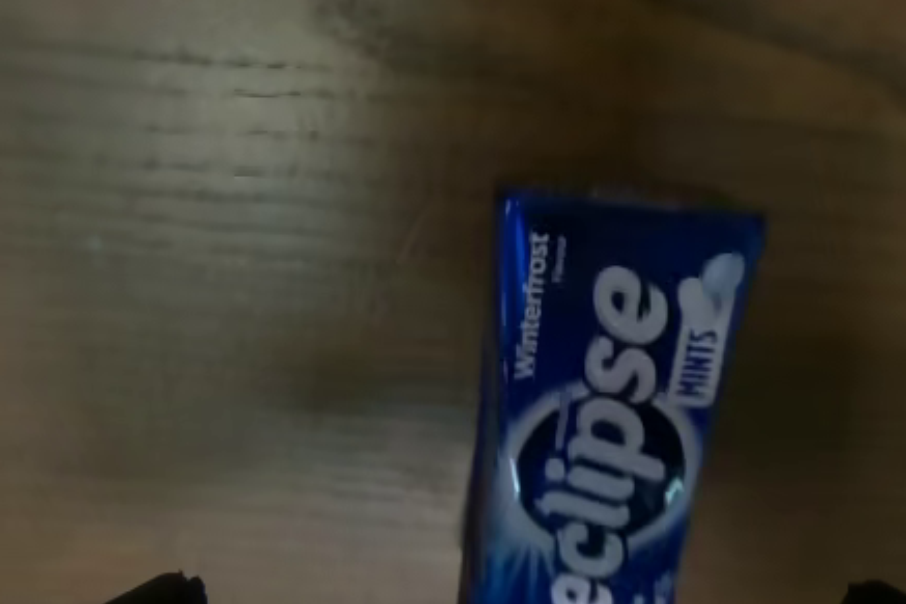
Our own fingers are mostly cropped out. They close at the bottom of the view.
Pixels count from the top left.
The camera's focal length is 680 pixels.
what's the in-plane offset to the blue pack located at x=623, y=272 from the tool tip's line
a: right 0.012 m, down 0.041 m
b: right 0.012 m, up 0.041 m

b

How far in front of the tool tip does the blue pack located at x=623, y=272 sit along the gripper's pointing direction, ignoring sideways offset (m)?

0.017 m

